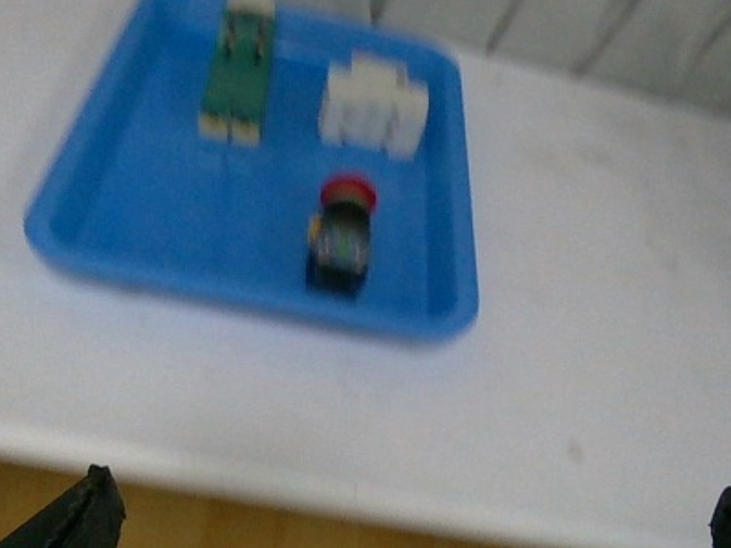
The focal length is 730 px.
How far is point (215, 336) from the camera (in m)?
0.421
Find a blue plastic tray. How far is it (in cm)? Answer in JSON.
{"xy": [145, 204], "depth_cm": 47.2}
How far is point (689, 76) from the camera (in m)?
0.683
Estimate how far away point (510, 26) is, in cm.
66.2
